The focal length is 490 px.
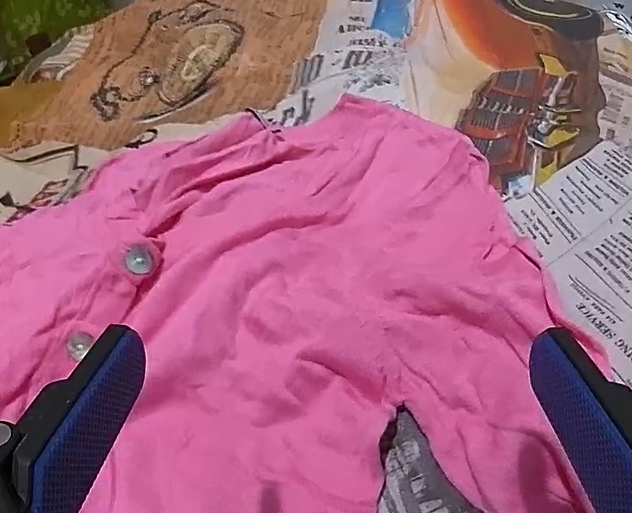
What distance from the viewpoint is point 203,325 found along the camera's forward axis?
0.754 ft

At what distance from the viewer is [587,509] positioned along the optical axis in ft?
0.482

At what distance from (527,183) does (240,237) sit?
162 mm

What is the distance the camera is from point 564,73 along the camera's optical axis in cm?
41.9

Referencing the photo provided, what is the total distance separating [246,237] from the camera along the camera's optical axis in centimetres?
25.3

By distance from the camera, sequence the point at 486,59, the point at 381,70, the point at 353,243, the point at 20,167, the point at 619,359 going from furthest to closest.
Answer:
the point at 20,167, the point at 486,59, the point at 381,70, the point at 353,243, the point at 619,359

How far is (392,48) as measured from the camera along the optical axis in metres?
0.449

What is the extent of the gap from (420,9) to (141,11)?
0.425 metres

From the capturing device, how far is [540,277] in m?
0.199

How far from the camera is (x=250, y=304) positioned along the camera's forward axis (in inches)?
9.05

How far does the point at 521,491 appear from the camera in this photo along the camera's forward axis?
0.158 metres

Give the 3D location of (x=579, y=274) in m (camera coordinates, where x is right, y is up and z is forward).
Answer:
(0.129, -0.011, 0.218)

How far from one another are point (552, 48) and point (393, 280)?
38.7 centimetres

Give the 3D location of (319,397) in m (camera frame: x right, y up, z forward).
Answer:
(0.001, -0.061, 0.208)

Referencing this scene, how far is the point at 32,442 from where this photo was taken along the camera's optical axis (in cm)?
7.3

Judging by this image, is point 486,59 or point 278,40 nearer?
point 486,59

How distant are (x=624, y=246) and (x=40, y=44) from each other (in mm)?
1356

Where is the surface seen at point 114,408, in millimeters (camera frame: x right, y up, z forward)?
(-44, -34, 99)

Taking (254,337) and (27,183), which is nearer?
(254,337)

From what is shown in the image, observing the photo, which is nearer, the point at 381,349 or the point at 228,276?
the point at 381,349

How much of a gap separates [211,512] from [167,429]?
4.5 cm

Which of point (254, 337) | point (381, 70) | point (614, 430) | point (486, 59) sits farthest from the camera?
point (486, 59)

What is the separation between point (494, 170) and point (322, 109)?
0.525 ft
